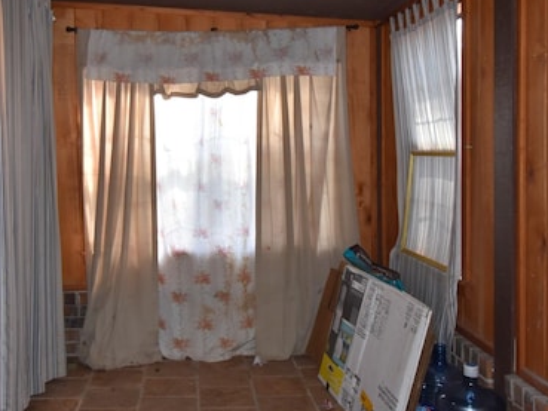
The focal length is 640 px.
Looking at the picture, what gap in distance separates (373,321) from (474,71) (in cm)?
133

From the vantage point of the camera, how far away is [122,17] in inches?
160

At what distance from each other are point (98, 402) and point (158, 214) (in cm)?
121

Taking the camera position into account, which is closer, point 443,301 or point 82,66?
point 443,301

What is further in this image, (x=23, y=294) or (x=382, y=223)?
(x=382, y=223)

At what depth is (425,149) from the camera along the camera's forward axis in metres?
3.53

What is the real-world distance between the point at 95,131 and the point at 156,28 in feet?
2.57

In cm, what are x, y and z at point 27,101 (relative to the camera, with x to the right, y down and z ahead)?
(-128, -54, 326)

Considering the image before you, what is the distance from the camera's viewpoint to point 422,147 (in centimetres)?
356

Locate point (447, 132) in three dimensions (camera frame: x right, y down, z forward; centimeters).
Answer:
(88, -37, 325)

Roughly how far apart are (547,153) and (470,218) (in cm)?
73

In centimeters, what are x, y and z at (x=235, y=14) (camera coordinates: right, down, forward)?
(-26, -127, 417)

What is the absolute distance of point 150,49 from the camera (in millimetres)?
4056

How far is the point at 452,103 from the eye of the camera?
317 centimetres

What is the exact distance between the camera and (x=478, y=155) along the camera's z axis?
9.69 feet

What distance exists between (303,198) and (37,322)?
1.78 meters

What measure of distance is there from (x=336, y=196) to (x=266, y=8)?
1.30 metres

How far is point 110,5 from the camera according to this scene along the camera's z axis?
4.01m

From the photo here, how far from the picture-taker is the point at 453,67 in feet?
10.2

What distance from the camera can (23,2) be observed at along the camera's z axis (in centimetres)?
320

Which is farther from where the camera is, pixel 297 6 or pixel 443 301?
pixel 297 6
